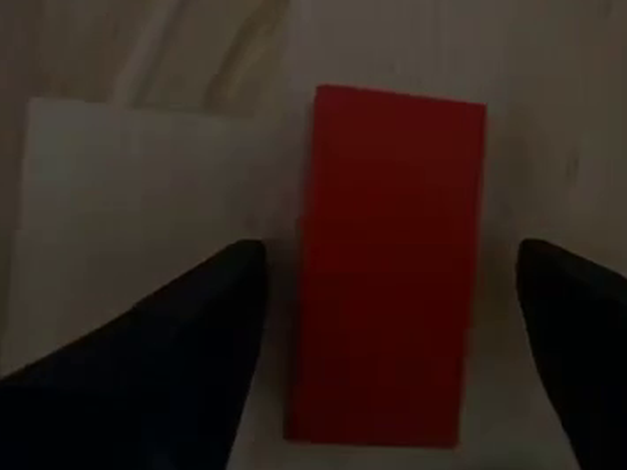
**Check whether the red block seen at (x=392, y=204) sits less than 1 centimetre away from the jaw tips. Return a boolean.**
False

